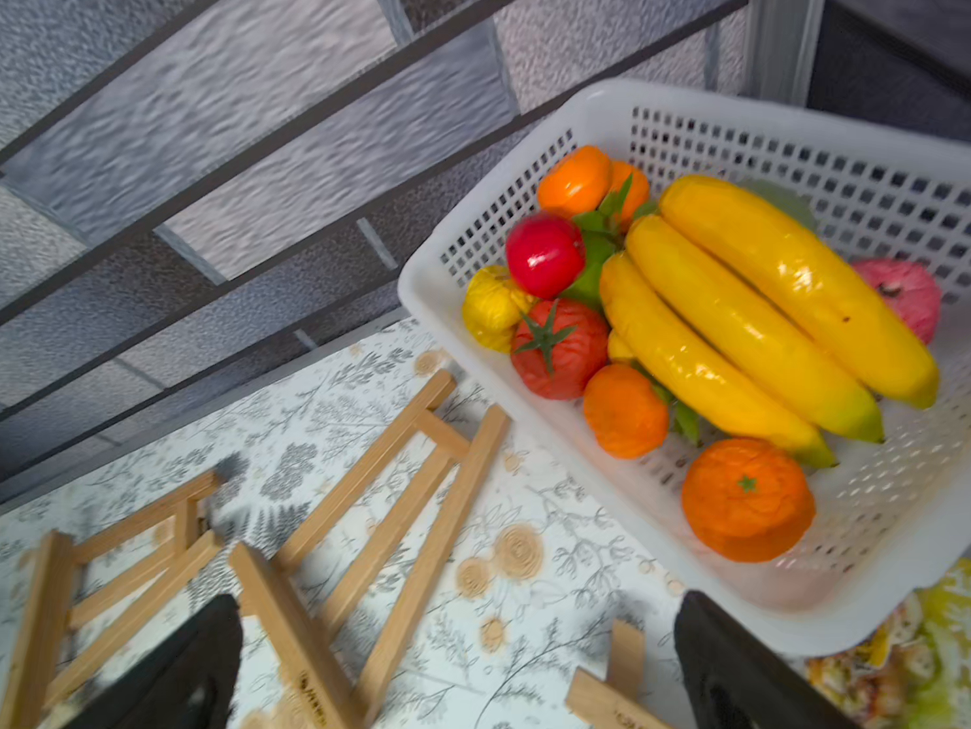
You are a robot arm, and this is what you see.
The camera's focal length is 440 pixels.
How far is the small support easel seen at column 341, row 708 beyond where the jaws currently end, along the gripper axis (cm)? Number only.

10.5

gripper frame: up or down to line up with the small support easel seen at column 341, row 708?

down

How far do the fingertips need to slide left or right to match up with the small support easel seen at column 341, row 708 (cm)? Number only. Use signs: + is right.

-7.7

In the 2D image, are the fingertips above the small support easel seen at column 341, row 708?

yes

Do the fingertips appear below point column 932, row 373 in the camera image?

yes

